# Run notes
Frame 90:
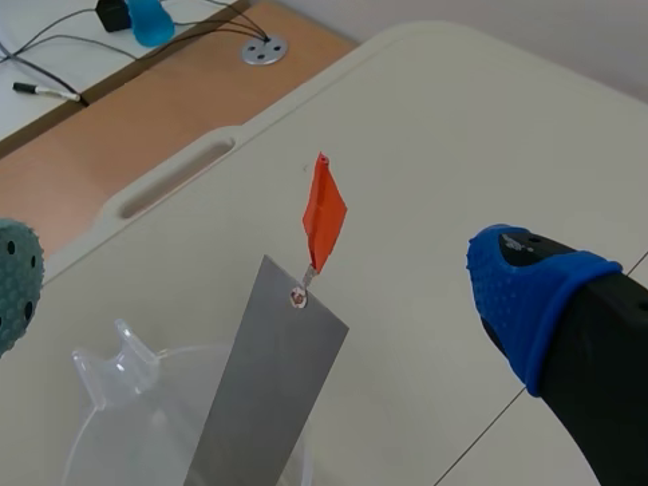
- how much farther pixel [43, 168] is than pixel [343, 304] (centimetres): 42.0
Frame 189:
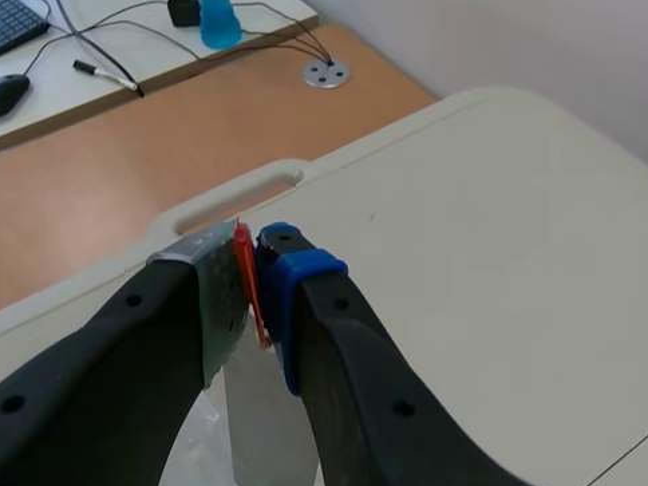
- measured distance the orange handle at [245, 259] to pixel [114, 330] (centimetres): 4.3
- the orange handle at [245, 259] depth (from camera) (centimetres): 11.9
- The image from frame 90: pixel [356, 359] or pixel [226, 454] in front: pixel [226, 454]
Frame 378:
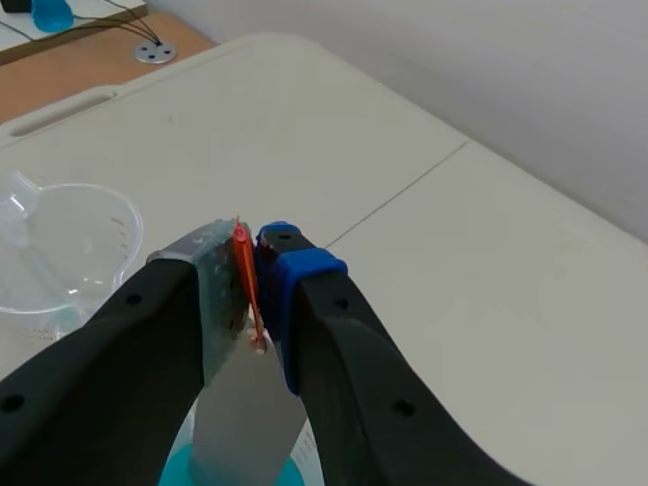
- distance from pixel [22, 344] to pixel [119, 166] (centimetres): 16.8
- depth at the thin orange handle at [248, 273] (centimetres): 12.0
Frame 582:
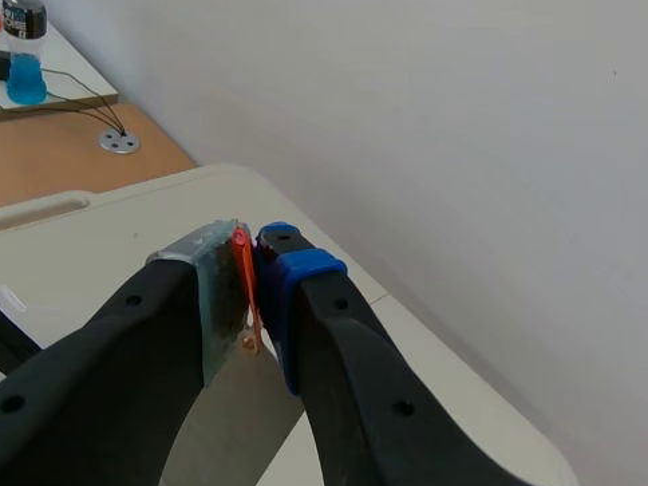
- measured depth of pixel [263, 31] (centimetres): 78.4
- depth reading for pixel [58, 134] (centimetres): 94.7
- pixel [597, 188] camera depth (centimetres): 55.3
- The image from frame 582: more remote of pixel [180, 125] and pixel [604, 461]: pixel [180, 125]
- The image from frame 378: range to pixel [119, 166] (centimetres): 43.0
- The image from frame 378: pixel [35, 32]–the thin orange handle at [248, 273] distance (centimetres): 100.0
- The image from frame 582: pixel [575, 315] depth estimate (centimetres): 61.6
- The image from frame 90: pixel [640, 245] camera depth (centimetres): 31.2
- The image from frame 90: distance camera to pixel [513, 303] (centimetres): 9.8
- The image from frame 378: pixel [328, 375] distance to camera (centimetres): 8.3
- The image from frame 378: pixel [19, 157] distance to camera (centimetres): 42.1
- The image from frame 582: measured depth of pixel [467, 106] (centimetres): 61.5
